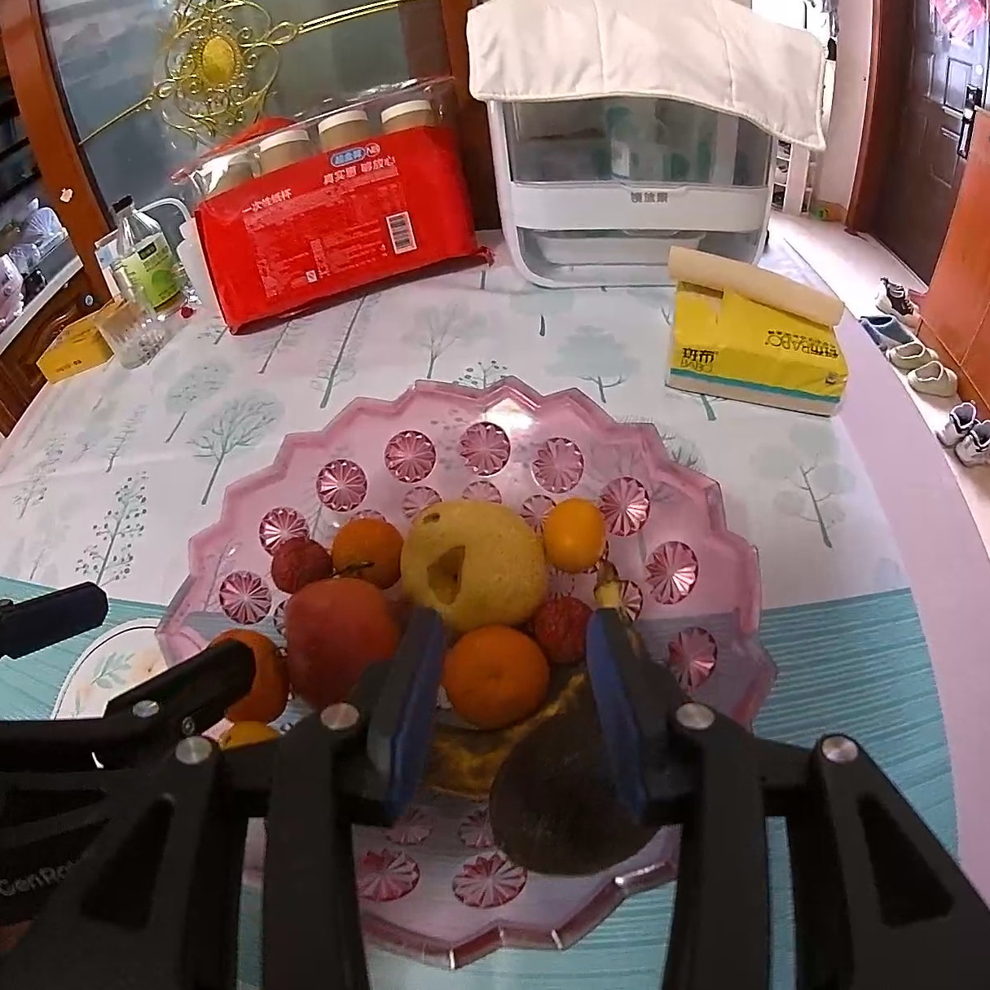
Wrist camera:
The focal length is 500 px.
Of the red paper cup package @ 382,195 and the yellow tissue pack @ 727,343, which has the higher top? It's the red paper cup package.
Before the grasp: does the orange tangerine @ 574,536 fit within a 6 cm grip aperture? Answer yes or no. yes
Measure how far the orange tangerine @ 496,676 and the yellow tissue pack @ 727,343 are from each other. That's roughly 26 cm.
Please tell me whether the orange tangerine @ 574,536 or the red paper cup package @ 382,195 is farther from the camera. That would be the red paper cup package.
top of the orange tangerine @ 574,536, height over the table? It reaches 5 cm.
